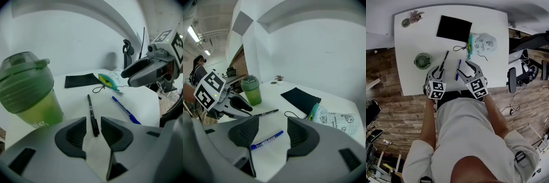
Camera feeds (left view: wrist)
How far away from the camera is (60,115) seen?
0.11 meters

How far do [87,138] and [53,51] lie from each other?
539 millimetres

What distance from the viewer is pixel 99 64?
651mm

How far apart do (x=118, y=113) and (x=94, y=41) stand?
0.66m

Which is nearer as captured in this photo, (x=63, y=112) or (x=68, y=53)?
(x=63, y=112)

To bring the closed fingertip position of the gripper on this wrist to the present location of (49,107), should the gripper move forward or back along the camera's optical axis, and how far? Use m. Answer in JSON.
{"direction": "back", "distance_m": 0.041}

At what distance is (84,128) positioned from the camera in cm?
9.7

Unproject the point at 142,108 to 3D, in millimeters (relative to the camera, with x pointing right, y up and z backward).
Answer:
(200, -67, -159)

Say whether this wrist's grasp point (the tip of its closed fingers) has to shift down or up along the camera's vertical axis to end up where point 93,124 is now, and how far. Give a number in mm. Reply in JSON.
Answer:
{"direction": "down", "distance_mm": 28}

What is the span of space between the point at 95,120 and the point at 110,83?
196mm

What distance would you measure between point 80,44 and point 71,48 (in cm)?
8.8

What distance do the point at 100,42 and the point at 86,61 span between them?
0.29 metres

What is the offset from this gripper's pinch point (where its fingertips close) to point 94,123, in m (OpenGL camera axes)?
(-0.006, -0.026, -0.011)

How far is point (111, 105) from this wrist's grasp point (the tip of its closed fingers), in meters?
0.09

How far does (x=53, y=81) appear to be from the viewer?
7.4cm

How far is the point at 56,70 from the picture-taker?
0.40 meters

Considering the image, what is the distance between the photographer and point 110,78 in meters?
0.26

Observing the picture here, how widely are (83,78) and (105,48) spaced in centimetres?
55.2

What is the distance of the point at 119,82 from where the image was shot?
0.26m

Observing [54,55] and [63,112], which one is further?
[54,55]

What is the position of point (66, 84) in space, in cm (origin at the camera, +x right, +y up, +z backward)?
(-13.2, 3.8, -26.7)

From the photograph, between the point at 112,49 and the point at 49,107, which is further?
the point at 112,49

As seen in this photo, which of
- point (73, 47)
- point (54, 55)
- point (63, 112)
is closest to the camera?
point (63, 112)

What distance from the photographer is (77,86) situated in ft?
0.86

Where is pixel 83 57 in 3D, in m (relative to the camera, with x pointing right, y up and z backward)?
(-0.079, 0.340, -0.482)

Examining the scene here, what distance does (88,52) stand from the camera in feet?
1.57

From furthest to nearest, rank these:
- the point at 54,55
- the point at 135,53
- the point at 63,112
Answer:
the point at 135,53
the point at 54,55
the point at 63,112
